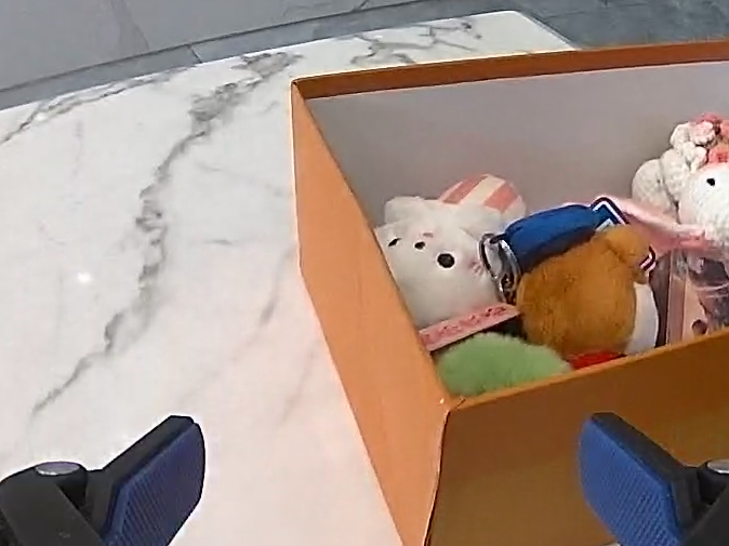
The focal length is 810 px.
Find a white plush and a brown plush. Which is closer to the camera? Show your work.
White plush: at (436, 261), depth ≈ 35.6 cm
Brown plush: at (594, 295), depth ≈ 31.1 cm
Compare the depths: 31.1 < 35.6
Answer: brown plush
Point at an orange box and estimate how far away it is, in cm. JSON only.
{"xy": [705, 413], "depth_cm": 27.0}
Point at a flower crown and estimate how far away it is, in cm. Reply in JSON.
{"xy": [717, 148], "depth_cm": 42.0}
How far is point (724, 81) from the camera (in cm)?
46.1
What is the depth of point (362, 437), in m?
0.354
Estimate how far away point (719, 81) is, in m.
0.461
